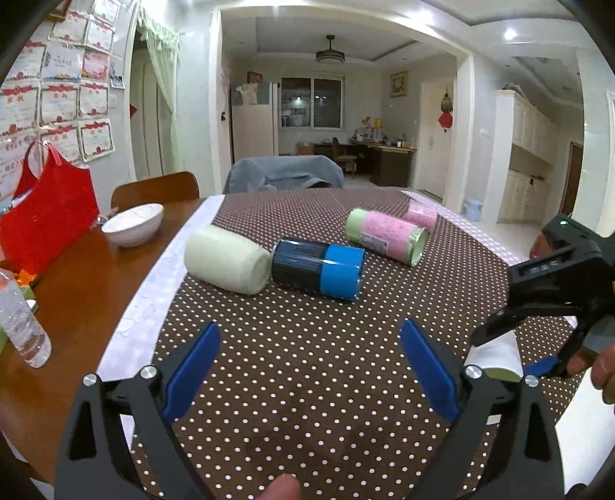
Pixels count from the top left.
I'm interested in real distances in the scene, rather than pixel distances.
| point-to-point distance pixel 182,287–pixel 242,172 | 28.5 inches |
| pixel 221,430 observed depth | 5.7 inches |
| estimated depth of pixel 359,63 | 140.4 inches |
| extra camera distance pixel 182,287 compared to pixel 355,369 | 4.0 inches |
